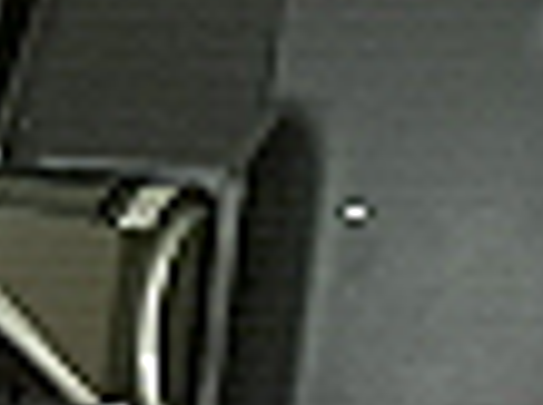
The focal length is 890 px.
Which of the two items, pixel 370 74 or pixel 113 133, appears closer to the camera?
pixel 370 74

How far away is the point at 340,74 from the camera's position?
459 mm

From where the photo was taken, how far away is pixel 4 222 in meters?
0.330

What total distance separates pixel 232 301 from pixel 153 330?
51 millimetres

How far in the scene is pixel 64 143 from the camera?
0.537m

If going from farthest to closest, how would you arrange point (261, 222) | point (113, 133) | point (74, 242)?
point (113, 133) → point (261, 222) → point (74, 242)

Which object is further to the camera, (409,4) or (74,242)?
(409,4)

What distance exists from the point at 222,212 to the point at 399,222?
87 millimetres

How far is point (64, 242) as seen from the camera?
0.351 metres

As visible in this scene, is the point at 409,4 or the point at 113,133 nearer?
the point at 409,4

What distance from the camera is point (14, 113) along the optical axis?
0.553m

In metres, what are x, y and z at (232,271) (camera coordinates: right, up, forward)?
(-0.019, -0.031, 0.416)

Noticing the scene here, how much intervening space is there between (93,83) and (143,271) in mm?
198

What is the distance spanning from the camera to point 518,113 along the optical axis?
43.5cm

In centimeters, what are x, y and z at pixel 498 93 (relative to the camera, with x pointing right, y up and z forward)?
(11.0, 5.4, 43.9)

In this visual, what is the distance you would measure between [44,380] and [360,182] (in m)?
0.179

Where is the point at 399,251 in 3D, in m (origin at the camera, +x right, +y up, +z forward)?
(0.061, -0.023, 0.435)

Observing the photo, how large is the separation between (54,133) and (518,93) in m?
0.274

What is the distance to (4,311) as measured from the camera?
0.333 m

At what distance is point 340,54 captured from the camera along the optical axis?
1.511ft

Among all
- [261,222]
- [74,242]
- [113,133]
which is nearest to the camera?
[74,242]

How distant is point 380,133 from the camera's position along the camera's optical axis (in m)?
0.448

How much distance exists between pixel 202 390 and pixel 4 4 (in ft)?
0.928
